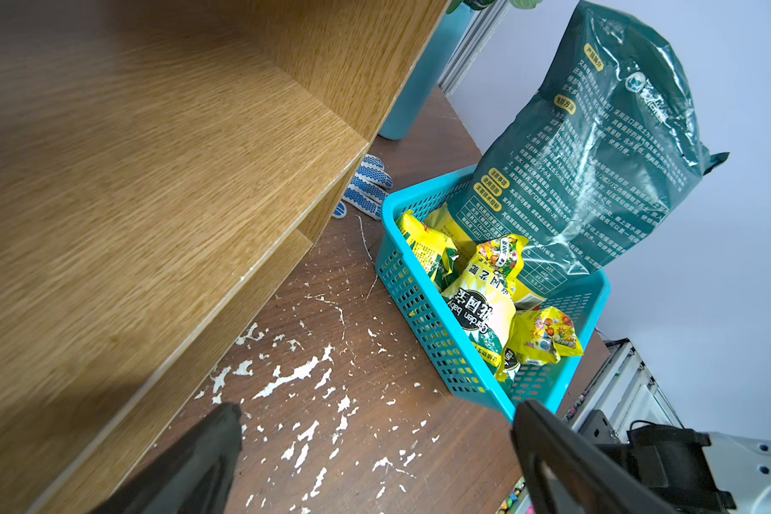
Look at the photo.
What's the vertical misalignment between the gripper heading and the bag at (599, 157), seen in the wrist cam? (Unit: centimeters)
3.4 cm up

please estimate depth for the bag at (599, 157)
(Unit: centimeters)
30.9 cm

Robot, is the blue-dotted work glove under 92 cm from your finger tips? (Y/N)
Y

